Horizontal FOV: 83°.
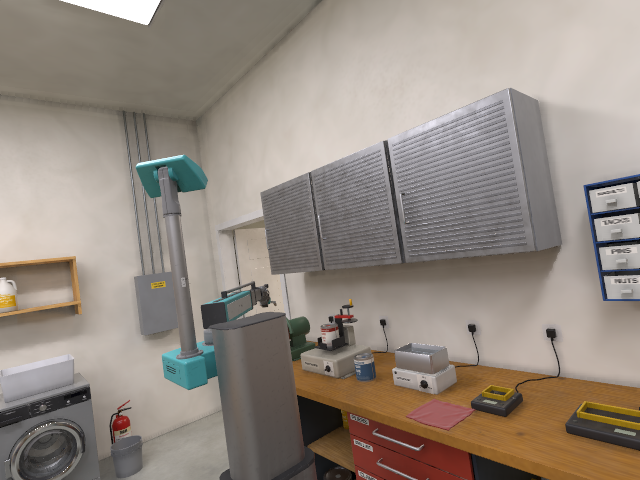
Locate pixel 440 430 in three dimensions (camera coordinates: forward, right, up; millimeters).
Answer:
(1351, 447, -706)

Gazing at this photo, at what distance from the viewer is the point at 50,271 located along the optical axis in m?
3.331

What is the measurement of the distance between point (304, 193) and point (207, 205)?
7.488 feet

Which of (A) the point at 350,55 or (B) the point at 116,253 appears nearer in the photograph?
(A) the point at 350,55

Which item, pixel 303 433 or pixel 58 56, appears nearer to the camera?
pixel 303 433

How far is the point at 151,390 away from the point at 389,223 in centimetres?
321.9

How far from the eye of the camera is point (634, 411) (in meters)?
1.199

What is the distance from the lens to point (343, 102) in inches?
100.69

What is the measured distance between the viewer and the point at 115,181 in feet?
12.367

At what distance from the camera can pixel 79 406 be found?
2.846 meters

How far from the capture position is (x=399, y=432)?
1546 mm

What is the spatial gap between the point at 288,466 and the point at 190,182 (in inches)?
40.36

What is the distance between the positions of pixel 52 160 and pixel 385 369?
3.531 meters

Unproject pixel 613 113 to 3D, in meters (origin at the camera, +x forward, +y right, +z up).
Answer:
(1.455, 1.171, 0.505)

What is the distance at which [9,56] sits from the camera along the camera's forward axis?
9.055 feet

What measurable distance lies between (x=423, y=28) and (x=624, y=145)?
1193mm

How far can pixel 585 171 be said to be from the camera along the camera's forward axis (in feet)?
5.051

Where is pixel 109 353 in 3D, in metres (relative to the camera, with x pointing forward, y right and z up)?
(3.551, -2.049, -1.105)

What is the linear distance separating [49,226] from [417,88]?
3.393m

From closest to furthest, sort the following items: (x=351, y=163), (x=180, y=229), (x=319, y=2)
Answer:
(x=180, y=229), (x=351, y=163), (x=319, y=2)

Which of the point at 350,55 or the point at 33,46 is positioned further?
the point at 33,46

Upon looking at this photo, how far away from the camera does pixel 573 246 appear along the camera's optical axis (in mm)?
1594

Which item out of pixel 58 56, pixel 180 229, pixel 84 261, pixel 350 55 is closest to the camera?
pixel 180 229
